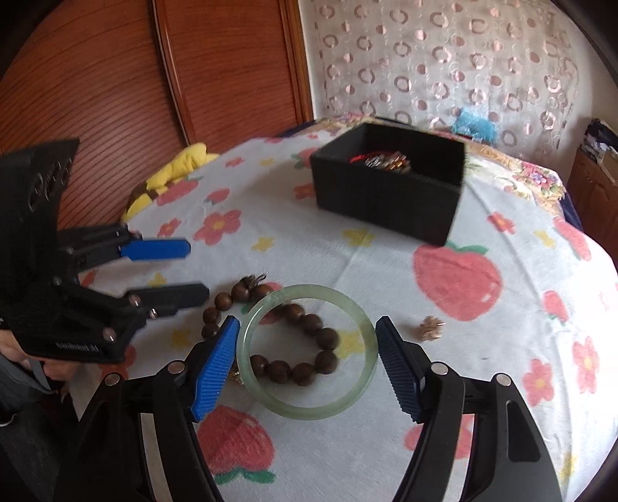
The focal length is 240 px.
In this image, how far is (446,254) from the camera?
0.554 feet

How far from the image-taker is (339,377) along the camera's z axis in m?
0.12

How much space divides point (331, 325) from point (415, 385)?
0.08 meters

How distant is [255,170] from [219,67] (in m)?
0.80

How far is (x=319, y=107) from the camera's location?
197.5 cm

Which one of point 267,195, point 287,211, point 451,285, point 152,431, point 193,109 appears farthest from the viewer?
point 193,109

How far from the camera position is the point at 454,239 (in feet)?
0.58

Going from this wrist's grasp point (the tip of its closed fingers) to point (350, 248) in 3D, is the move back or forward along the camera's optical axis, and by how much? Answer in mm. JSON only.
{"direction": "forward", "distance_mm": 58}

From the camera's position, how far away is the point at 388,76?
4.690 feet

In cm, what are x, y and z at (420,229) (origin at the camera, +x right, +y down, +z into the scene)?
(9.0, -2.5, 17.4)

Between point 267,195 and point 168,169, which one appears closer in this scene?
point 267,195

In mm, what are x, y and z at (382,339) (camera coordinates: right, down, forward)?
(35, 37, 104)

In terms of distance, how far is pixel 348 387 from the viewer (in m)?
0.12

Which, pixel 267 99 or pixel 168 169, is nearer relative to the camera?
pixel 168 169

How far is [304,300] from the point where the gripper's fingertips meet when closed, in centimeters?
3.2

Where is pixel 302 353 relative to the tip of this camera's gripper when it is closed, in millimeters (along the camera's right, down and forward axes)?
(-4, 19, 5)

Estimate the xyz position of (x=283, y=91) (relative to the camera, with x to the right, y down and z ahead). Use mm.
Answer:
(-129, -885, 1017)

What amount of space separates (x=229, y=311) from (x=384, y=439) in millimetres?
129

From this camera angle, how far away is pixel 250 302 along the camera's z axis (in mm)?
163

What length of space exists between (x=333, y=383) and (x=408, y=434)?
2.06 inches

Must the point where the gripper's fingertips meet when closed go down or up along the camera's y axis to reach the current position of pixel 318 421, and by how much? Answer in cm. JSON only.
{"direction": "down", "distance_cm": 4.9}

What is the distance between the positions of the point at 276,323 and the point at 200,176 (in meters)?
0.30

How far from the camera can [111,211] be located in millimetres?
604

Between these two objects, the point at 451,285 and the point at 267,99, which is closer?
the point at 451,285

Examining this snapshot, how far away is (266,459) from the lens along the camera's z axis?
0.09 meters

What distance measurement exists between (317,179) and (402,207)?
0.08 meters

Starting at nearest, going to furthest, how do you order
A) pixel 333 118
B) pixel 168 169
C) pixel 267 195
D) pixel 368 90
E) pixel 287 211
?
pixel 287 211
pixel 267 195
pixel 168 169
pixel 333 118
pixel 368 90
